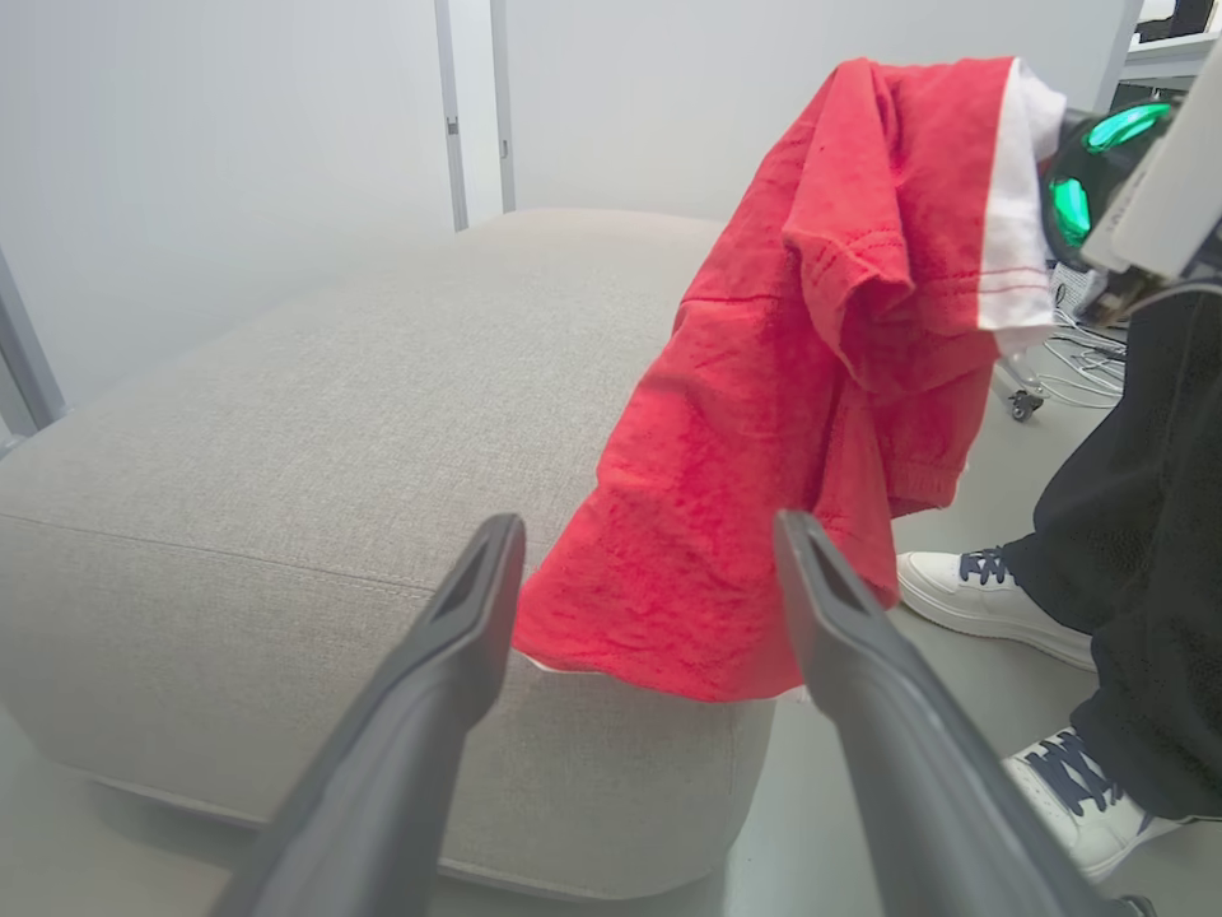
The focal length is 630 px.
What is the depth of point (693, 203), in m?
1.337
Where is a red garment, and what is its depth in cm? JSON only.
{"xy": [808, 399], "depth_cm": 21.5}
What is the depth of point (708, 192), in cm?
132.9
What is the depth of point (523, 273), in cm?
68.7
